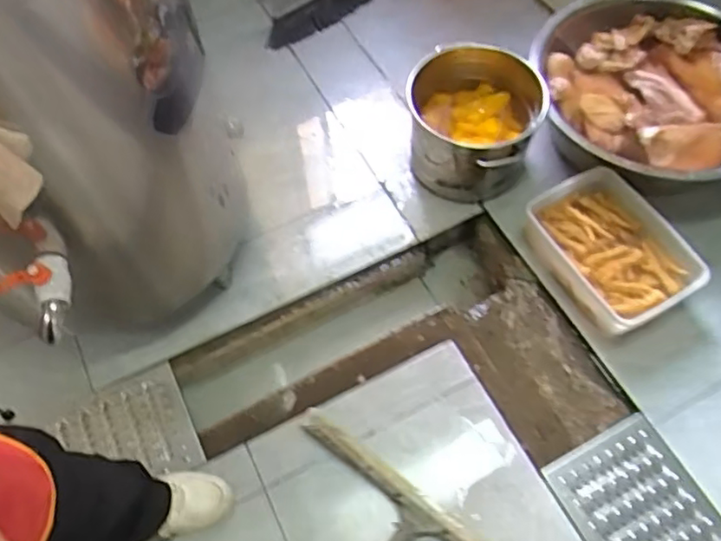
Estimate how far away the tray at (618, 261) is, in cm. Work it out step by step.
Opposite edges: (556, 185), (666, 311)
Actual size ≈ 38.4 cm
Apparent size = √((666 - 556)² + (311 - 185)²) = 167 px
Focal length ≈ 610 px
Distance from the camera = focal length · actual size / apparent size = 610 · 38.4 / 167 = 140.3 cm
